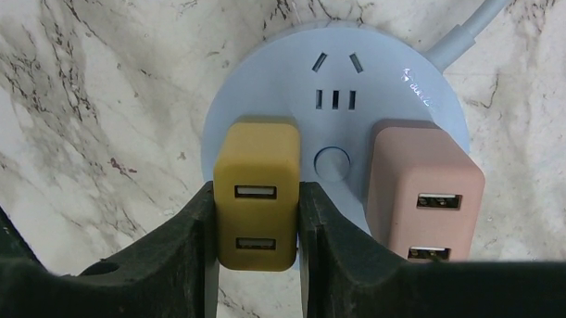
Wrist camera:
Would you say the mustard-yellow plug at <259, 157> is wider than 40mm? True or false?
=> false
Check the length of the mustard-yellow plug at <259, 157>. Give it in mm. Just the number.
=> 50
Which is the far one, the mustard-yellow plug at <259, 157> or the round pale-blue socket hub at <336, 71>?
=> round pale-blue socket hub
How far away from the viewer does the pink plug at <425, 192> sit, in mm? Just the number.
=> 114
